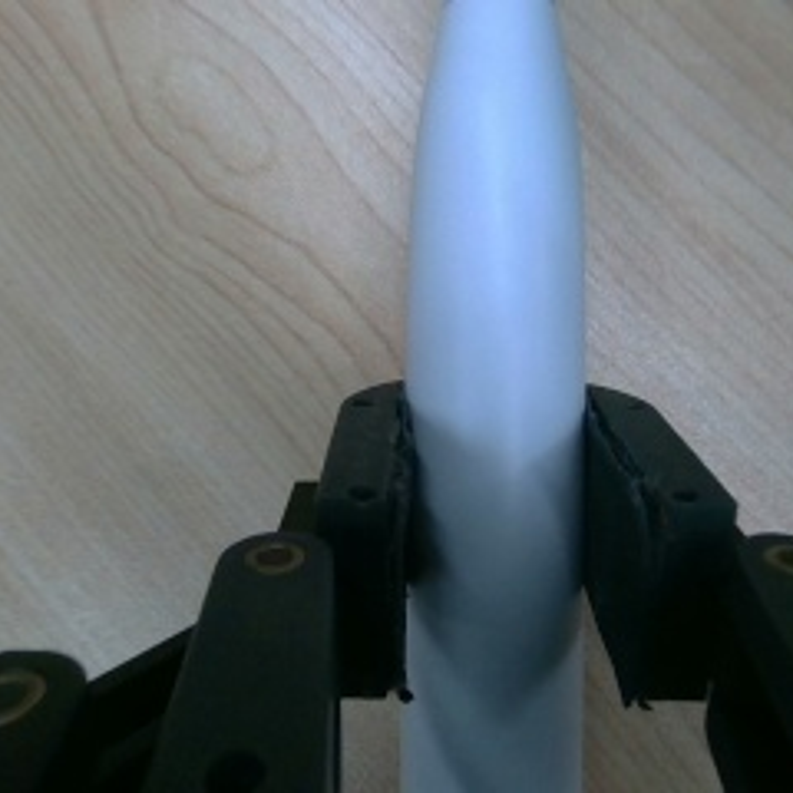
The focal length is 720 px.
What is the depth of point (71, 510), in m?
0.12
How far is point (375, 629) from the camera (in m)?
0.07
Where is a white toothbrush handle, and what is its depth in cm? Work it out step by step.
Location: (497, 299)
Endpoints: (408, 396), (583, 396)
Span in the image = 583 − 408 = 175 px
Actual span ≈ 2.2 cm
Distance = focal length × actual span ÷ span in the image = 720 × 2.2 ÷ 175 = 9.1 cm
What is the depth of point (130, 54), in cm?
12.0
